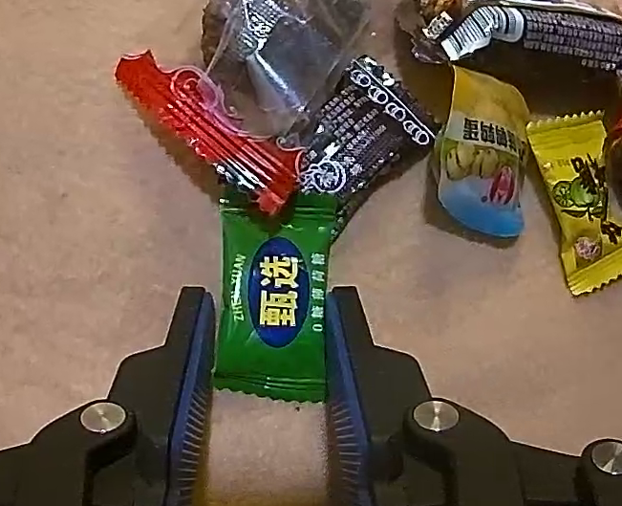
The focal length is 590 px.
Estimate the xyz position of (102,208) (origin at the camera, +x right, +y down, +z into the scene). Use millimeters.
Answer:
(-46, -9, 125)

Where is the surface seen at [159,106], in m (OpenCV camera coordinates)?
(-0.033, -0.031, 0.121)

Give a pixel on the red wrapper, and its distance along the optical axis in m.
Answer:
[203,131], 0.120 m

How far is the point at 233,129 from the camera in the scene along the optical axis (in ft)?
0.40

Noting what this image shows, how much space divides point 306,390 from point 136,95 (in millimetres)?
75

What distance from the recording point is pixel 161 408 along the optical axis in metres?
0.08

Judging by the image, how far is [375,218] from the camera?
0.451ft

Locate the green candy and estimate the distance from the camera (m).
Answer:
[270, 308], 0.120 m

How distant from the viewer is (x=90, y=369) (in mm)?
117

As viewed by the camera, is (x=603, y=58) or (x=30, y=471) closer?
(x=30, y=471)

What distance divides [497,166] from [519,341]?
0.144 feet

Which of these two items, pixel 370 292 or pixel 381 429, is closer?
pixel 381 429

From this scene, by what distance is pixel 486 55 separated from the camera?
0.13 m

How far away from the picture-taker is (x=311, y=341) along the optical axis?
4.73 inches

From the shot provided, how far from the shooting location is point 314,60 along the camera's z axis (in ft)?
0.41

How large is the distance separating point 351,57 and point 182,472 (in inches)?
3.86

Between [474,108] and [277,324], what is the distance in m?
0.07

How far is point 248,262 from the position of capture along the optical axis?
12.2 centimetres

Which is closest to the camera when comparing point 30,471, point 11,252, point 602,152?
point 30,471
